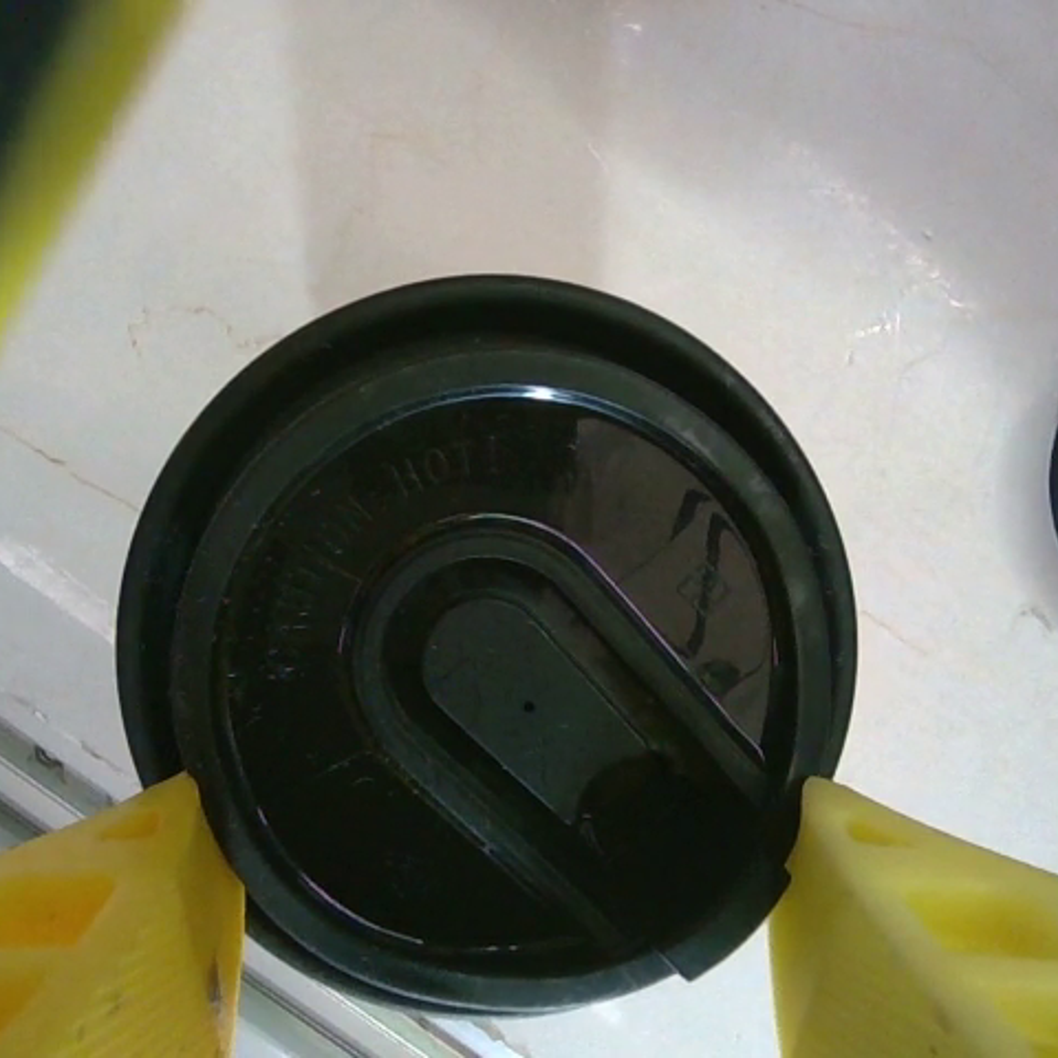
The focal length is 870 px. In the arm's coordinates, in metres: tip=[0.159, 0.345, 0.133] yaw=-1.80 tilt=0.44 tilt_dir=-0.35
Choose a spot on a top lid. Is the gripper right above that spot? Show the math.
Top lid: at (488, 607)
Spot straight below the gripper: (508, 838)
Error right in the picture ≈ -0.003 m
Error up in the picture ≈ 0.026 m
Picture right, in the arm's axes = (cos(yaw), sin(yaw)) = (cos(-1.80), sin(-1.80)) = (-0.227, -0.974)
Picture up, in the arm's axes = (-sin(yaw), cos(yaw)) = (0.974, -0.227)
Move = error right × picture right + error up × picture up = -0.003 × (-0.227, -0.974) + 0.026 × (0.974, -0.227) = (0.026, -0.003) m
Target = tip + move = (0.159, 0.345) + (0.026, -0.003) = (0.185, 0.342) m
Distance to move = √(0.026² + (-0.003)²) = 0.026 m
Lined up (within 0.02 m)? 0.026 ≥ 0.02, so no
